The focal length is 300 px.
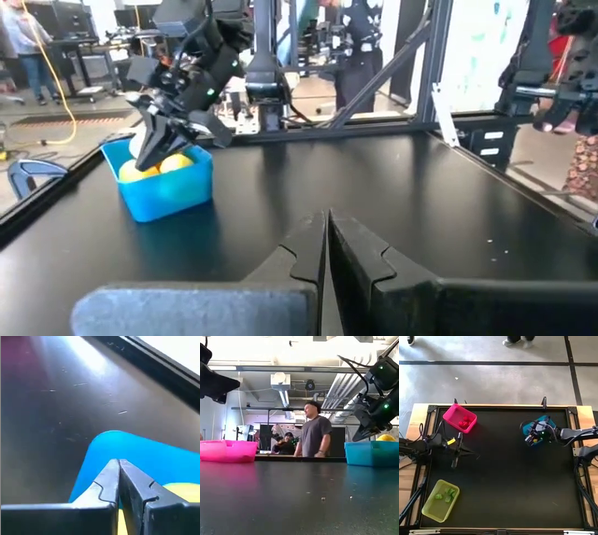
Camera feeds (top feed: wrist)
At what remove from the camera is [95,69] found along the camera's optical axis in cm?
405.1

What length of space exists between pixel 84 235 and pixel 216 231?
0.540 ft

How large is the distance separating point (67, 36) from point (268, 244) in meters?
4.606

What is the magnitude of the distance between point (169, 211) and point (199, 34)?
0.232 metres

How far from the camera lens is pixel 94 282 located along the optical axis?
0.300 meters

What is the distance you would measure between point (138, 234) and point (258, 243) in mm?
152

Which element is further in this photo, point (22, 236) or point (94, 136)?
point (94, 136)

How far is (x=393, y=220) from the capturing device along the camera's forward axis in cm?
38.1

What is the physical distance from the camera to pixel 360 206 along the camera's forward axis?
41.5 centimetres

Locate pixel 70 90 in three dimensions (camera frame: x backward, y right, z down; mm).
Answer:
(-3900, -3015, -1038)

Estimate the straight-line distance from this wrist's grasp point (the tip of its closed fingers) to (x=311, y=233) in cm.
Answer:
3.0

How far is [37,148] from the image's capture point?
2904 mm

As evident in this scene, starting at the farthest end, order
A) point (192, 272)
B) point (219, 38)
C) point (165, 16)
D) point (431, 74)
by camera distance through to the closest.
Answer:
point (431, 74)
point (219, 38)
point (165, 16)
point (192, 272)

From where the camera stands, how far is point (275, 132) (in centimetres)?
65.1

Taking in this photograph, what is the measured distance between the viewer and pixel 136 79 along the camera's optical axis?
351 millimetres

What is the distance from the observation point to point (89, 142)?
301.5cm

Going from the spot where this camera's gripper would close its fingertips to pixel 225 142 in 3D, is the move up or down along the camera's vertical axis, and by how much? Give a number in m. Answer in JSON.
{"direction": "up", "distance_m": 0.054}

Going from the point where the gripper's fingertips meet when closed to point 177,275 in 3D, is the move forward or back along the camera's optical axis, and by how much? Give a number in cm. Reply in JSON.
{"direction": "forward", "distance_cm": 19.7}

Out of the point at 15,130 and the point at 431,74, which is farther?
the point at 15,130

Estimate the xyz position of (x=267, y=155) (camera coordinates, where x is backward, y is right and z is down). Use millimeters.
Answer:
(-581, -66, -29)

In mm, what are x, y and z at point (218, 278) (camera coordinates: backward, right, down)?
(-302, -83, 108)

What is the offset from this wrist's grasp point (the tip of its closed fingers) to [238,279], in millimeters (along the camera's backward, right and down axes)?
(-190, -72, 89)

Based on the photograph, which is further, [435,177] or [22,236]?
[435,177]

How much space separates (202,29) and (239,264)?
0.282 meters

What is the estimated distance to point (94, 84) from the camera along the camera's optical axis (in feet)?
13.441

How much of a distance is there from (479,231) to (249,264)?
269 mm

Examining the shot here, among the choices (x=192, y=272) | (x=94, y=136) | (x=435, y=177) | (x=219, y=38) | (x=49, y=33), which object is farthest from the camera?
(x=49, y=33)
